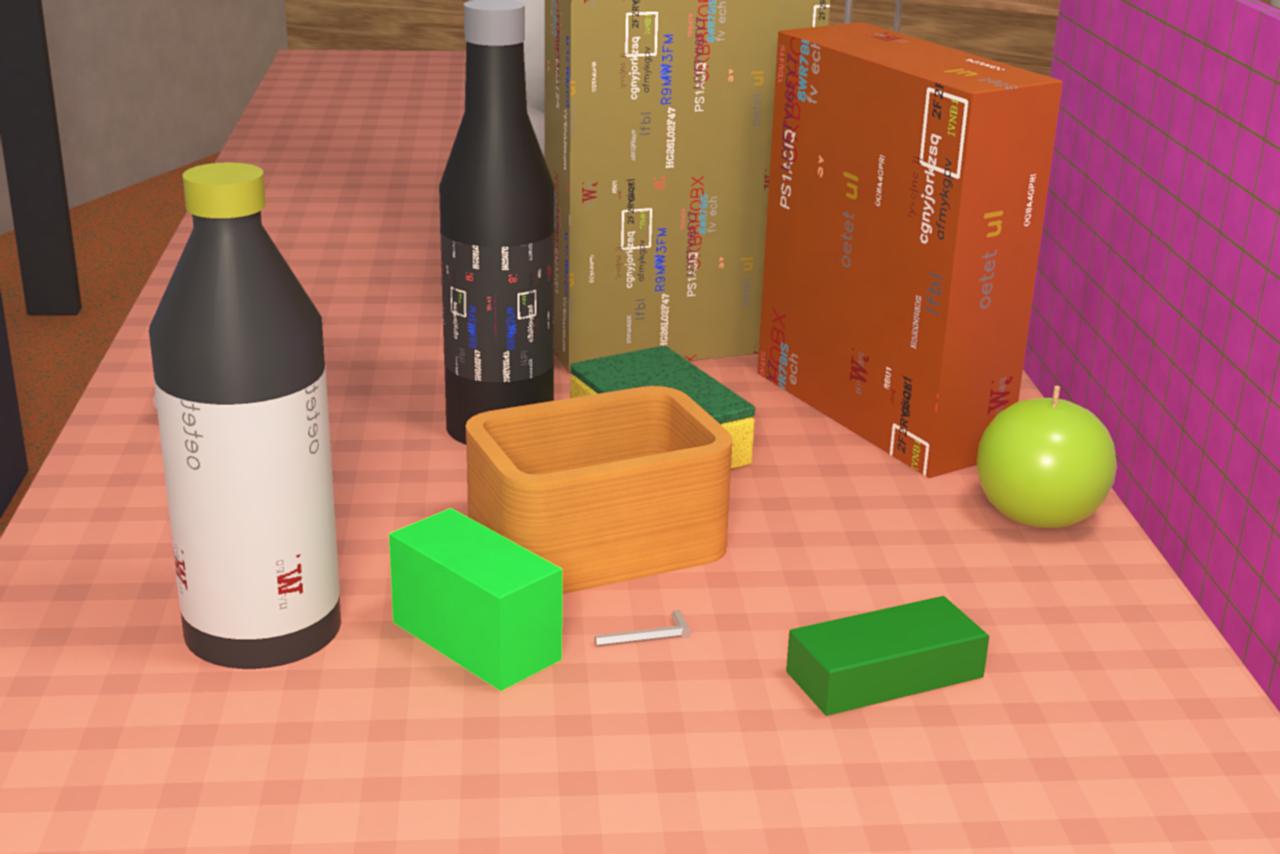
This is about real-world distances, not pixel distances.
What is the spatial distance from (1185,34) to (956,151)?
809 millimetres

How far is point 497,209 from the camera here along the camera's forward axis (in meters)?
0.808

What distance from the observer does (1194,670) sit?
688 mm

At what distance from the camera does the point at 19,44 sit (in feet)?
9.215

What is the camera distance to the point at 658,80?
90.0cm

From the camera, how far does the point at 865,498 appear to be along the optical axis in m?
0.825

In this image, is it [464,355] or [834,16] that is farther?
[834,16]

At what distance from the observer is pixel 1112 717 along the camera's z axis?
65.5cm

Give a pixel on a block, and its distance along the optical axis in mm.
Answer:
(886, 654), 652 mm

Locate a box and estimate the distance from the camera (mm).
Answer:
[903,235], 823 mm

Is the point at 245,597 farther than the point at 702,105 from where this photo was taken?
No

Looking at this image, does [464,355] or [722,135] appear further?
[722,135]

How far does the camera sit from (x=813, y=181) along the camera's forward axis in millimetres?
880

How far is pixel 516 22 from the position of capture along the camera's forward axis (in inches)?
31.02

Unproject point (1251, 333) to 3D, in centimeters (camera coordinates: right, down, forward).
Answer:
(51.5, -7.9, 134.8)

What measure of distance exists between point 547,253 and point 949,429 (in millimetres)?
230

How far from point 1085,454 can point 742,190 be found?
281 mm

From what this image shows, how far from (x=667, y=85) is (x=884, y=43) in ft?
0.411

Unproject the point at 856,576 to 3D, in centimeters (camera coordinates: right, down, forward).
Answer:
(10.2, 7.0, 75.3)
